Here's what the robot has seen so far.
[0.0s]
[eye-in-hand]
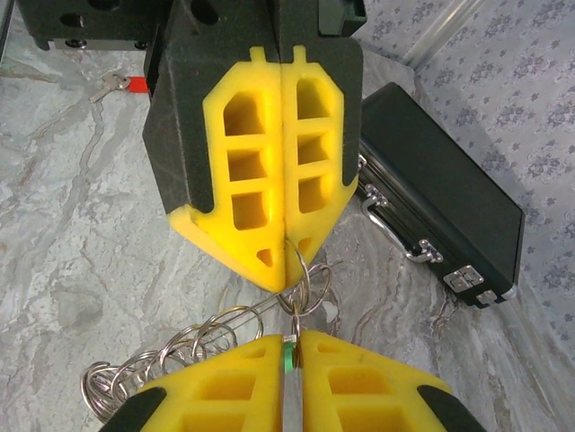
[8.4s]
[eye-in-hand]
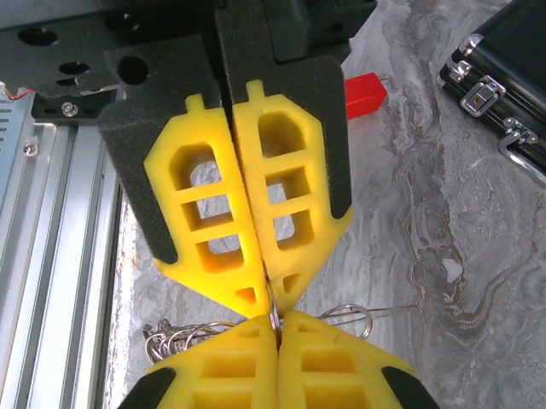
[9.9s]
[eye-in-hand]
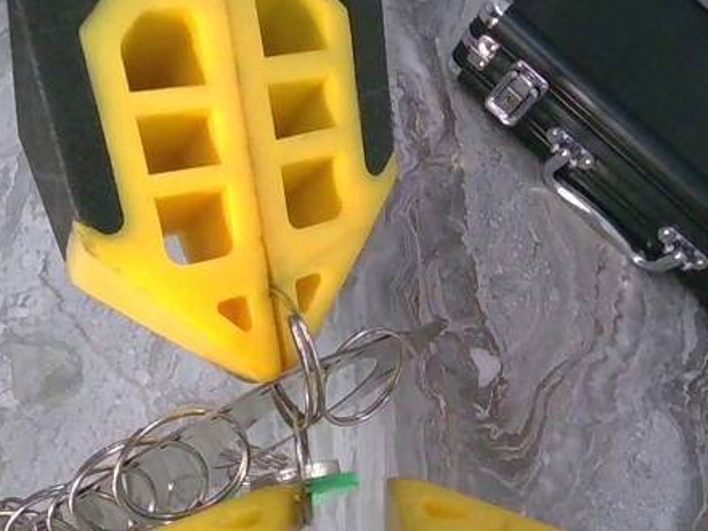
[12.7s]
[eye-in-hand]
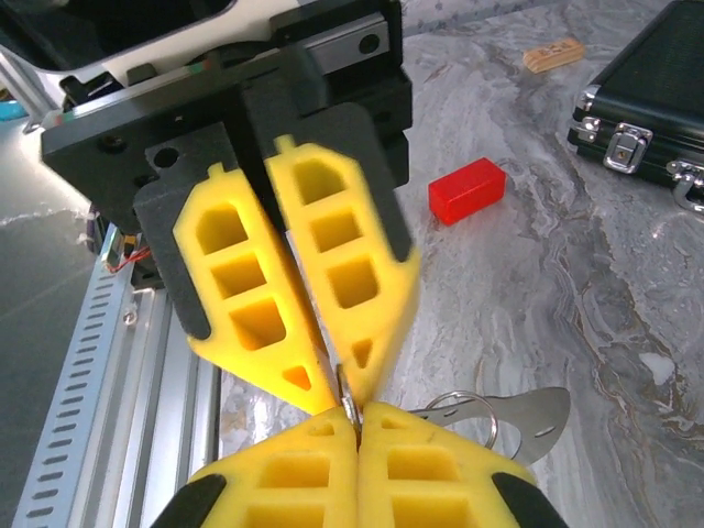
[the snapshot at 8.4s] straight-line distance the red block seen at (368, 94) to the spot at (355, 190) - 0.097 m
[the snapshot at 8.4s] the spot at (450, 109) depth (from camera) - 0.370 m
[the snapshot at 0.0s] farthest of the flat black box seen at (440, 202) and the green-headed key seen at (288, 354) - The flat black box
